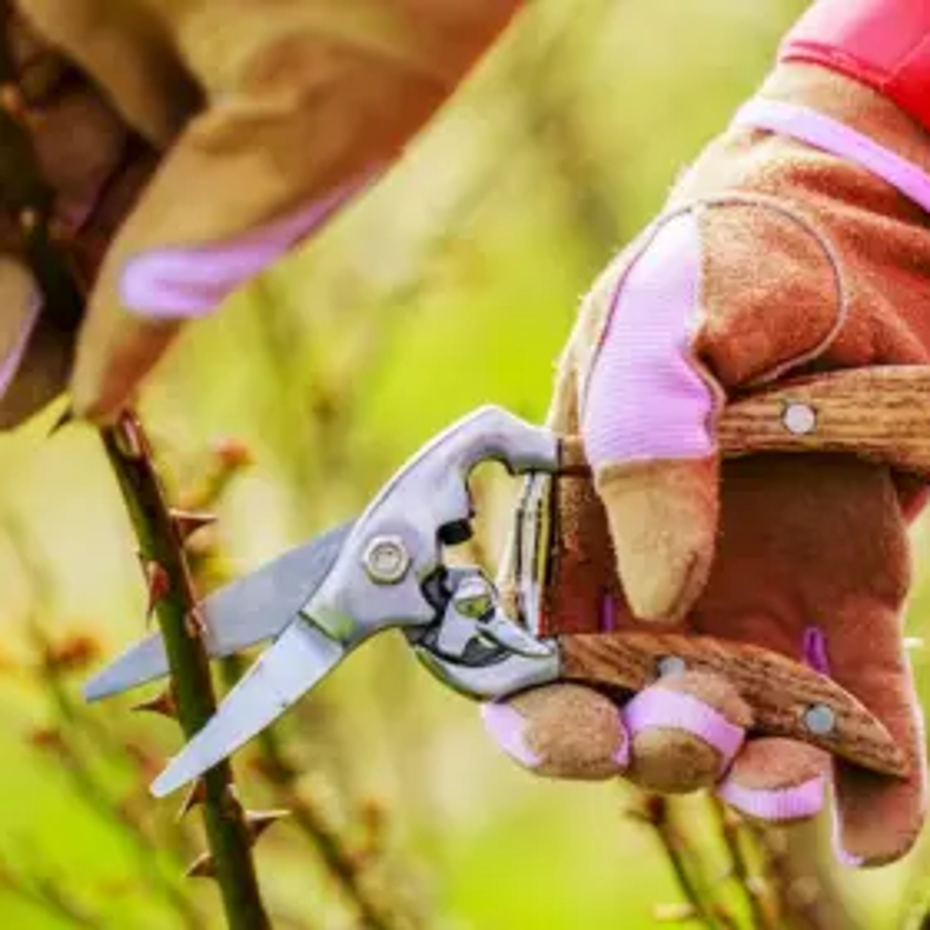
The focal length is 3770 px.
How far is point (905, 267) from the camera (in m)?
0.794
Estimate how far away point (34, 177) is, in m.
0.698
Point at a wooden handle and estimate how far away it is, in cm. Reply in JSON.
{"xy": [878, 426], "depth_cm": 77.4}
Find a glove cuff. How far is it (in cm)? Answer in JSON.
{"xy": [915, 177], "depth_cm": 79.7}
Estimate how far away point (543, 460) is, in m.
0.770
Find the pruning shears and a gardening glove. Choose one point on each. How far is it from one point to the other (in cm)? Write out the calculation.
Pruning shears: at (513, 626), depth ~ 77.7 cm
Gardening glove: at (762, 519), depth ~ 79.6 cm
Gap across the image ~ 5.7 cm
Depth gap = 79.6 - 77.7 = 1.9 cm
Straight-line distance = sqrt(gap across the image**2 + depth gap**2) = sqrt(5.7**2 + 1.9**2) = 6.0 cm
